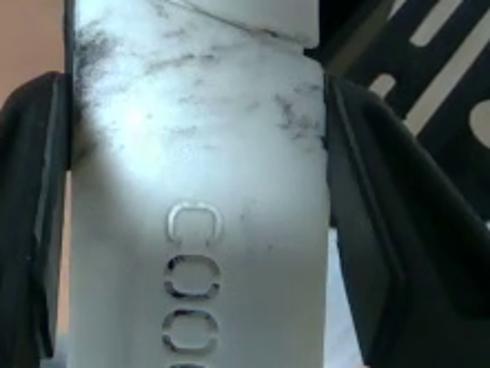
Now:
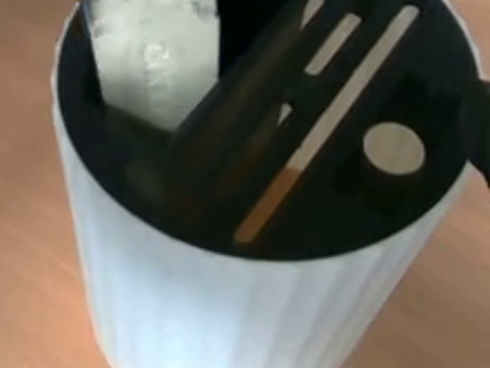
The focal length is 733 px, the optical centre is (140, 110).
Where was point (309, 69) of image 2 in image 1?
[414, 40]
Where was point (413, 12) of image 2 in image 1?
out of view
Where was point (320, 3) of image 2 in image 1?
out of view
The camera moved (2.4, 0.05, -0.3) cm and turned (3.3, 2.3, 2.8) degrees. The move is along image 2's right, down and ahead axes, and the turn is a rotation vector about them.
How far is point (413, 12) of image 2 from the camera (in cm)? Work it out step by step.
Match in image 1: out of view, so can't triangulate
Depth: about 26.2 cm
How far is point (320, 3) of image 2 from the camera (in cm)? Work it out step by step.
Match in image 1: out of view, so can't triangulate
Depth: about 27.0 cm
